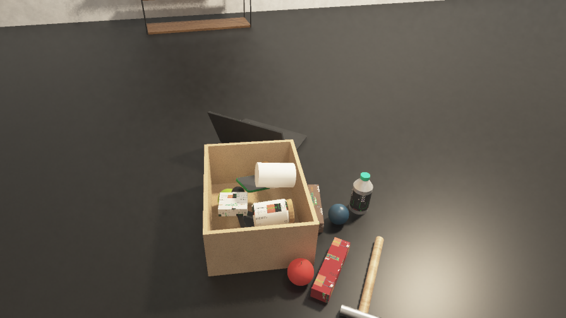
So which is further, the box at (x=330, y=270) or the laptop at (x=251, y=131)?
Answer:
laptop
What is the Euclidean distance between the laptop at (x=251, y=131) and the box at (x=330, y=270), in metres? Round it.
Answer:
0.6
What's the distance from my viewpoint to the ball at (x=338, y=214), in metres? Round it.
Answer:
1.2
